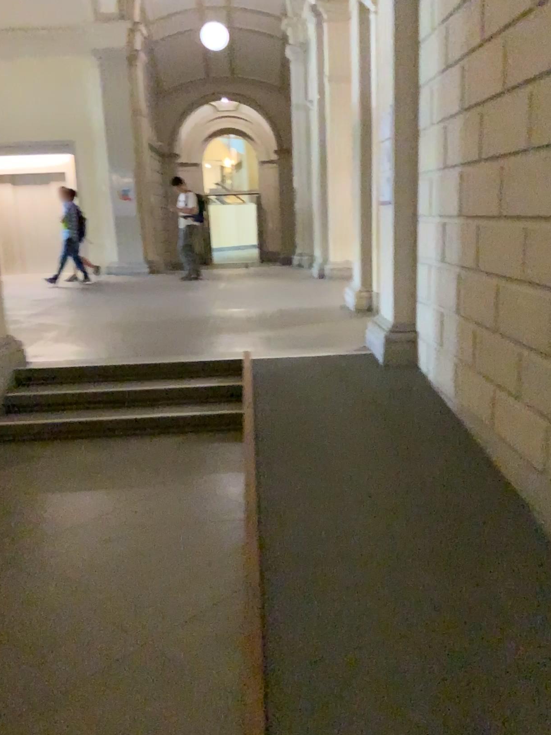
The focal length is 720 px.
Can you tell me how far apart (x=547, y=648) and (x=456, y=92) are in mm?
2997

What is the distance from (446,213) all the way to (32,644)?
3.22 meters

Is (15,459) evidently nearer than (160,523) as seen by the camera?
No

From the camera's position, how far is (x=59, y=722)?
2.23 m

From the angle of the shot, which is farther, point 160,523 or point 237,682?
point 160,523

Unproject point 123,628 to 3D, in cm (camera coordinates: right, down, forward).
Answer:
(-58, 99, 272)

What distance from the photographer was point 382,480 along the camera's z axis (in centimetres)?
358

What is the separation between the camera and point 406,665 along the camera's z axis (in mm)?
2321

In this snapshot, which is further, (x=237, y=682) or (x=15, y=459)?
(x=15, y=459)

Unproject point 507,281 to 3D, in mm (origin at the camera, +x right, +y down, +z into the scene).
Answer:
(1081, -402, 3352)

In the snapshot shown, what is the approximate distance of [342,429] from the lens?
4.22 meters

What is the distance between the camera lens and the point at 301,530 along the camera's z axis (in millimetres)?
3164

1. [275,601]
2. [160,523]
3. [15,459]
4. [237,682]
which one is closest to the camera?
[237,682]

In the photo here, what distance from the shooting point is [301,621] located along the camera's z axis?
2.55m

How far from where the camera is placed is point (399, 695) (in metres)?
2.19

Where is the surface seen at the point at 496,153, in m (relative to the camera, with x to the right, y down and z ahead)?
(1.06, -1.02, 3.44)

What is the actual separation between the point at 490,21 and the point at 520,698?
298cm

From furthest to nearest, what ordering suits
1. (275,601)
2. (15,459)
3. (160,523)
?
(15,459) > (160,523) > (275,601)

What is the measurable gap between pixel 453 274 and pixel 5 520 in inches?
112

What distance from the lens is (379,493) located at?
345cm

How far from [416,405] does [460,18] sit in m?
2.23

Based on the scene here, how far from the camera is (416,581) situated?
9.04ft

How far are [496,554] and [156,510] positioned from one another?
1791mm
